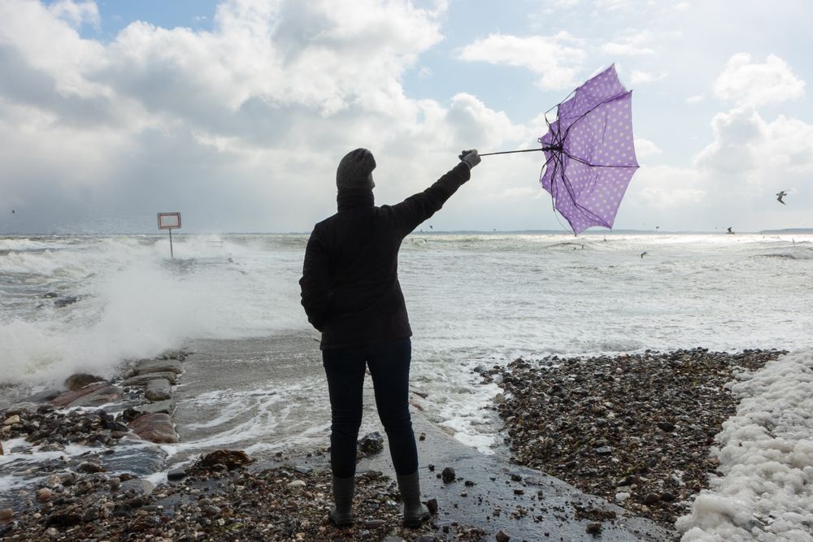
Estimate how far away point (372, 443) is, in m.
4.664
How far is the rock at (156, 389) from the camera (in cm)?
650.8
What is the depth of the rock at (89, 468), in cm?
424.2
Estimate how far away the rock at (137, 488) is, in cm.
386.2
